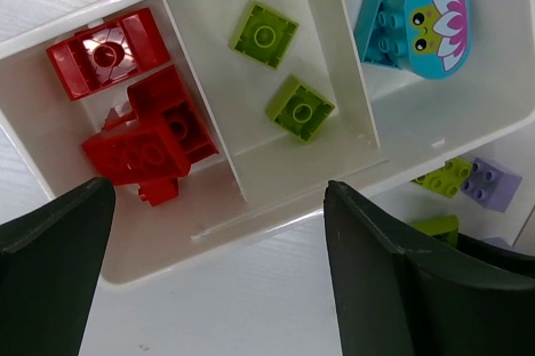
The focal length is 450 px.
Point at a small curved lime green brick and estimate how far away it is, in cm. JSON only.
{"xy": [264, 33], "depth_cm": 27.5}
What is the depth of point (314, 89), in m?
0.31
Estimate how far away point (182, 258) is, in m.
0.24
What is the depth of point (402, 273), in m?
0.07
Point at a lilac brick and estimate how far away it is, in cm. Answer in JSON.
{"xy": [493, 186], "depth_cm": 34.0}
